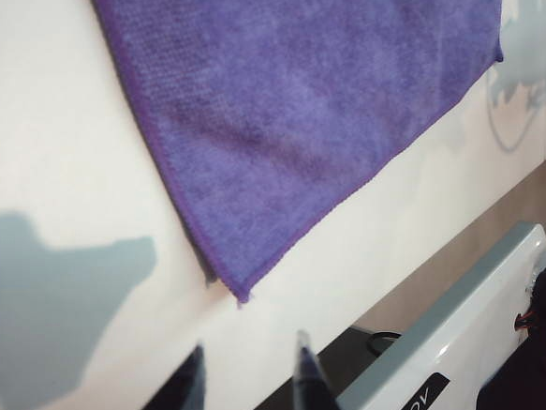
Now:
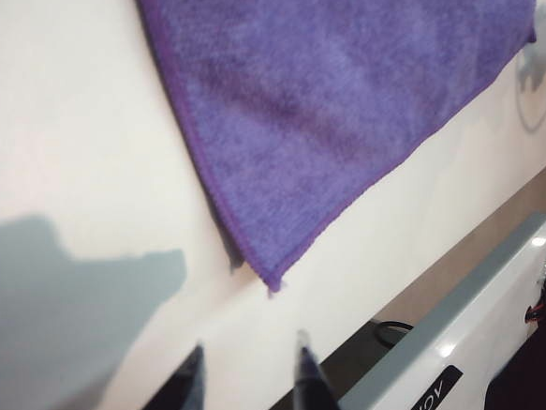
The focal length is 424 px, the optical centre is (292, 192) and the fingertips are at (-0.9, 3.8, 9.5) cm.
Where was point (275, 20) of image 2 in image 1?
[237, 62]
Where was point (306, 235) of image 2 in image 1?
[276, 250]
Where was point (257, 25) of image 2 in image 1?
[218, 69]
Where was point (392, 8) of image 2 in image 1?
[352, 42]
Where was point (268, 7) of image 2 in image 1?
[229, 52]
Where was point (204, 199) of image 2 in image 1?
[178, 221]
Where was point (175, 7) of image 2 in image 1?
[144, 57]
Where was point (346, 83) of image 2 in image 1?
[309, 111]
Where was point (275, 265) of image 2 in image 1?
[245, 278]
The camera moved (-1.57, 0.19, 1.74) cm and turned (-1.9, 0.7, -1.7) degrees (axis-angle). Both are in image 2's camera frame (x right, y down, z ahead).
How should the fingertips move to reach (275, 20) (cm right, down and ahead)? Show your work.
Match in image 1: (237, 62)
Lens distortion: small
With the camera's turn undone = (237, 62) rotated by (1.9, -0.7, 1.7) degrees = (235, 45)
Disparity in x = 235 - 275 = -40 px
Pixels from centre = 235 - 292 = -57 px
Depth = (focal length · move right - pixels from centre · move ahead) / disparity = (424 · (-1.57) - (-57) · 1.74) / (-40) = (-665.68 - (-99.18)) / (-40) = -566.5 / (-40) = 14.2 cm
Right of the camera = (x - centre x) · depth / focal length = (275 - 292) · 14.2 / 424 = -0.6 cm
Down from the camera = (y - centre y) · depth / focal length = (20 - 192) · 14.2 / 424 = -5.8 cm
From the fingertips = (right, down, depth) - fingertips = (-0.6, -5.8, 14.2) - (-0.9, 3.8, 9.5) = (0.3, -9.6, 4.7) cm
Would the fingertips close on that exact spot? no
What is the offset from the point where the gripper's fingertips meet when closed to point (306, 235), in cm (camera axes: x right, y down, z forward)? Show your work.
Match in image 1: (276, 250)
Lens distortion: small
With the camera's turn undone = (276, 250) rotated by (1.9, -0.7, 1.7) degrees = (269, 235)
Disparity in x = 269 - 306 = -37 px
Pixels from centre = 269 - 292 = -23 px
Depth = (focal length · move right - pixels from centre · move ahead) / disparity = (424 · (-1.57) - (-23) · 1.74) / (-37) = (-665.68 - (-40.02)) / (-37) = -625.66 / (-37) = 16.9 cm
Right of the camera = (x - centre x) · depth / focal length = (306 - 292) · 16.9 / 424 = 0.6 cm
Down from the camera = (y - centre y) · depth / focal length = (235 - 192) · 16.9 / 424 = 1.7 cm
From the fingertips = (right, down, depth) - fingertips = (0.6, 1.7, 16.9) - (-0.9, 3.8, 9.5) = (1.5, -2.1, 7.4) cm
Would the fingertips close on that exact spot? no
